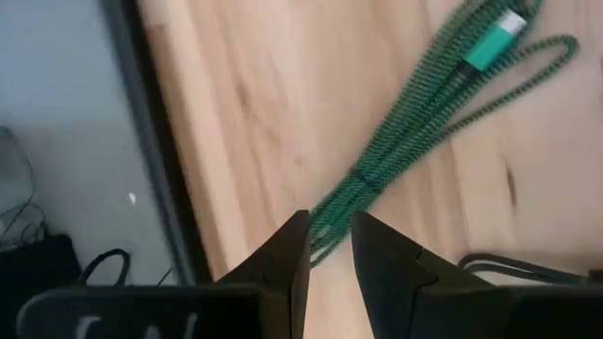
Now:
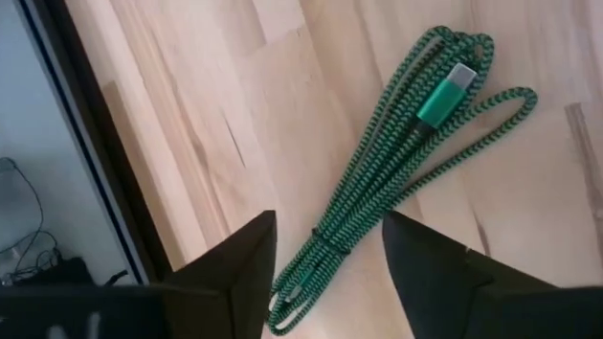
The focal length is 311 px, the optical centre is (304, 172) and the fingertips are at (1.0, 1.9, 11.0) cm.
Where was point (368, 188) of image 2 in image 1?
[409, 125]
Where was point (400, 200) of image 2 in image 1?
[436, 141]
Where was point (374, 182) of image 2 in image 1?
[416, 122]
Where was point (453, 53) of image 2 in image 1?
[504, 0]
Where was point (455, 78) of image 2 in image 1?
[504, 24]
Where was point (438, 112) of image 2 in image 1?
[485, 57]
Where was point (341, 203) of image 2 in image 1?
[381, 141]
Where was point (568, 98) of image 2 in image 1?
out of view
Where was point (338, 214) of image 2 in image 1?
[376, 153]
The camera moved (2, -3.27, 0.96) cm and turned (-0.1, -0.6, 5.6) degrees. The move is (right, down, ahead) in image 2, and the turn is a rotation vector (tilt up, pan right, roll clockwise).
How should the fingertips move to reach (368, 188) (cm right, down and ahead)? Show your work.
Same point in image 1: (409, 125)
Lens distortion: small
Without the rotation = (409, 125) rotated by (0.1, 0.6, -5.6) degrees = (408, 114)
Disparity in y = 114 − 188 = -74 px
Pixels from centre = 114 − 172 = -58 px
Depth = (focal length × move down − pixels from centre × move ahead) / disparity = (311 × (-3.27) − (-58) × 0.96) / (-74) = (-1016.97 − (-55.68)) / (-74) = -961.29 / (-74) = 13.0 cm
Right of the camera = (x − centre x) × depth / focal length = (368 − 304) × 13.0 / 311 = 2.7 cm
Down from the camera = (y − centre y) × depth / focal length = (188 − 172) × 13.0 / 311 = 0.7 cm
From the fingertips = (right, down, depth) − fingertips = (2.7, 0.7, 13.0) − (1.0, 1.9, 11.0) = (1.7, -1.2, 2.0) cm
Between the fingers? no
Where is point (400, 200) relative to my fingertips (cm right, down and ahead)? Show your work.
Same point in image 1: (436, 141)
Lens distortion: small
Without the rotation = (436, 141) rotated by (0.1, 0.6, -5.6) degrees = (436, 127)
Disparity in y = 127 − 200 = -73 px
Pixels from centre = 127 − 172 = -45 px
Depth = (focal length × move down − pixels from centre × move ahead) / disparity = (311 × (-3.27) − (-45) × 0.96) / (-73) = (-1016.97 − (-43.2)) / (-73) = -973.77 / (-73) = 13.3 cm
Right of the camera = (x − centre x) × depth / focal length = (400 − 304) × 13.3 / 311 = 4.1 cm
Down from the camera = (y − centre y) × depth / focal length = (200 − 172) × 13.3 / 311 = 1.2 cm
From the fingertips = (right, down, depth) − fingertips = (4.1, 1.2, 13.3) − (1.0, 1.9, 11.0) = (3.1, -0.7, 2.3) cm
Between the fingers? no
